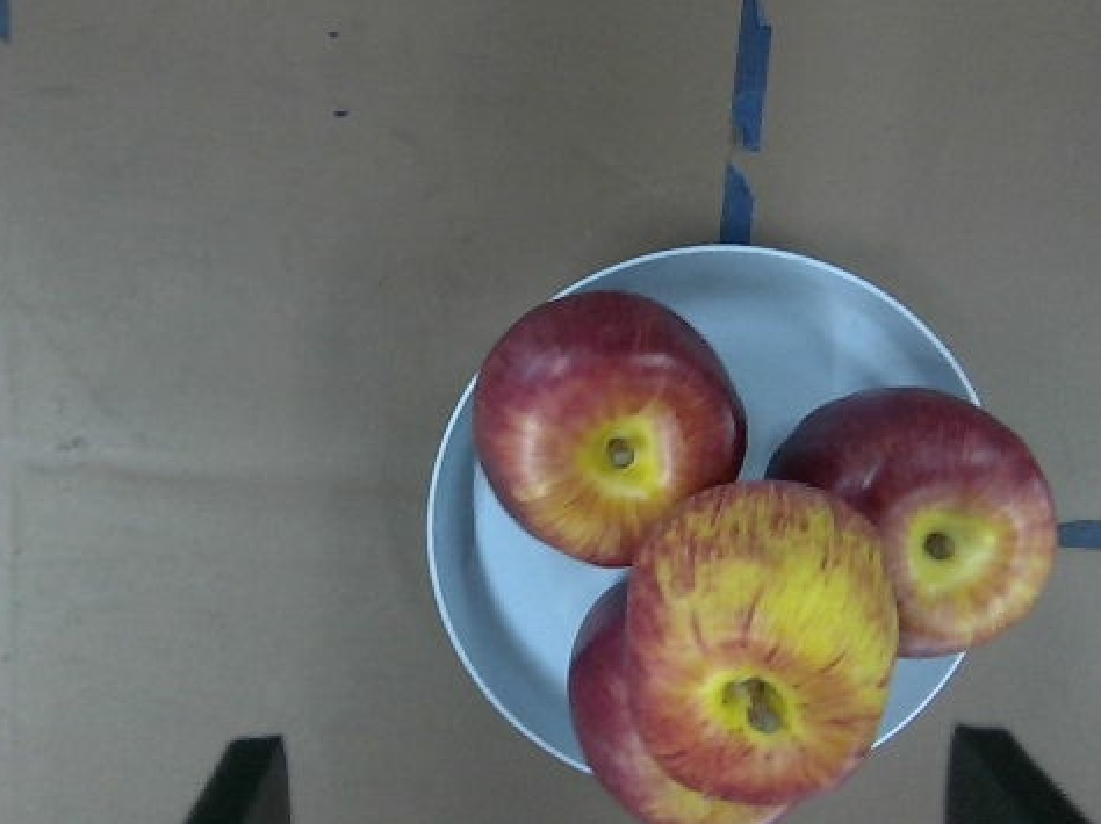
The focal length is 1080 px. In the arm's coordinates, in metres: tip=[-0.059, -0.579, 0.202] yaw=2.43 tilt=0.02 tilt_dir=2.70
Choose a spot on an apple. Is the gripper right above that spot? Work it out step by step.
Apple: pixel (953, 490)
Where the gripper would land: (574, 546)
Gap right in the image ~ 0.099 m
Gap up in the image ~ 0.012 m
Image right, in the arm's axes = (cos(yaw), sin(yaw)) = (cos(2.43), sin(2.43)) = (-0.757, 0.653)
Image up, in the arm's axes = (-sin(yaw), cos(yaw)) = (-0.653, -0.757)
Move = gap right * image right + gap up * image up = 0.099 * (-0.757, 0.653) + 0.012 * (-0.653, -0.757) = (-0.083, 0.056) m
Target = tip + move = (-0.059, -0.579) + (-0.083, 0.056) = (-0.142, -0.523) m
Distance to move = sqrt((-0.083)**2 + 0.056**2) = 0.100 m
Lined up (within 0.02 m)? 0.100 >= 0.02, so no
